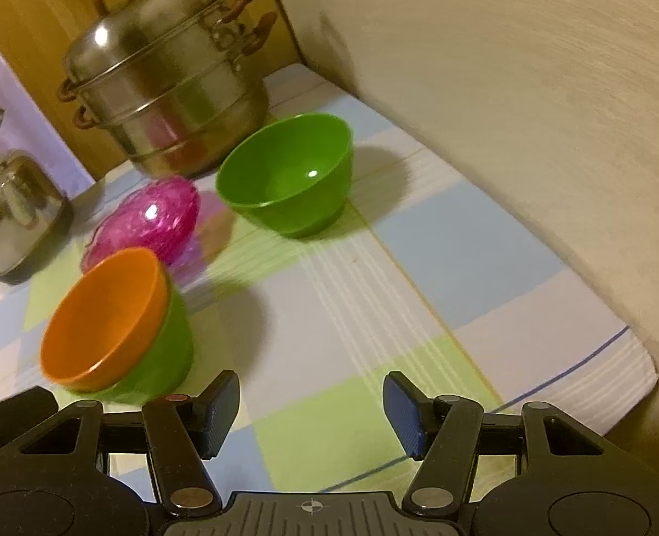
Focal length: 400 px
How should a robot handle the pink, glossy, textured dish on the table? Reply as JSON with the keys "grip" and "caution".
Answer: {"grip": "hold it gently by the edge", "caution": "it may be breakable, so move slowly and avoid knocking the bowls beside it"}
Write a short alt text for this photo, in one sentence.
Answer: A black robotic gripper reaches over a table with a checked cloth, colourful bowls and shiny metal pots.
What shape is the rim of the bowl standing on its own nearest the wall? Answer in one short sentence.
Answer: Its rim is round.
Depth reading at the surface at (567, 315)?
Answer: Around 0.283 m
